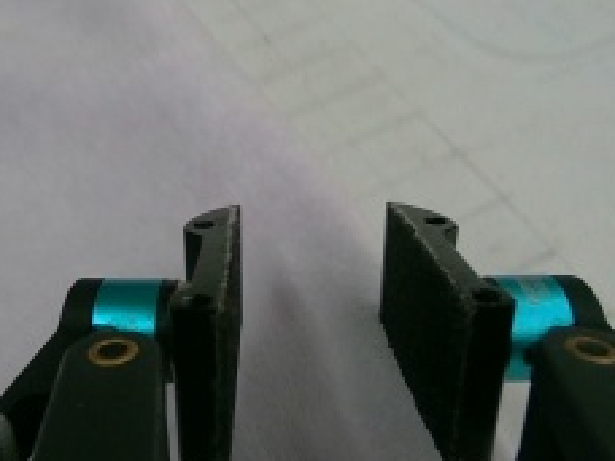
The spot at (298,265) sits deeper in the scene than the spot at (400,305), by 5.0 centimeters.
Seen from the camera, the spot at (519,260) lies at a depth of 15.3 centimeters.
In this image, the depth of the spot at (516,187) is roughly 16.6 centimeters.
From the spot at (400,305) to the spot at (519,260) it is 6.1 centimeters.
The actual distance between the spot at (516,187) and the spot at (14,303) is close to 13.9 centimeters.
